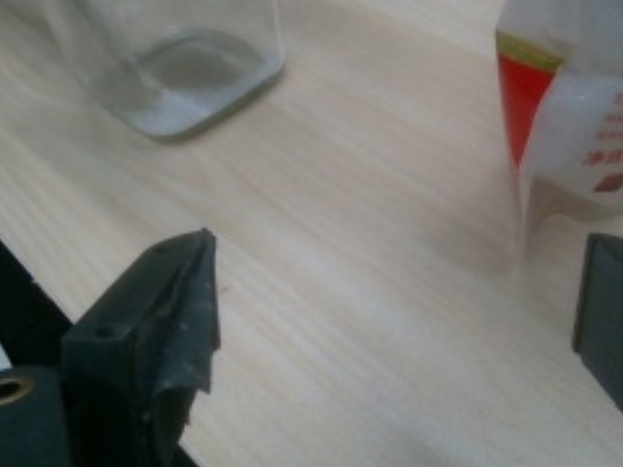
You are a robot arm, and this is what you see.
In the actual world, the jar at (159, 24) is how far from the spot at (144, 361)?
6.0 inches.
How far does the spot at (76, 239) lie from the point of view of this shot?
7.9 inches.
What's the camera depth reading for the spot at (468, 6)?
10.5 inches.
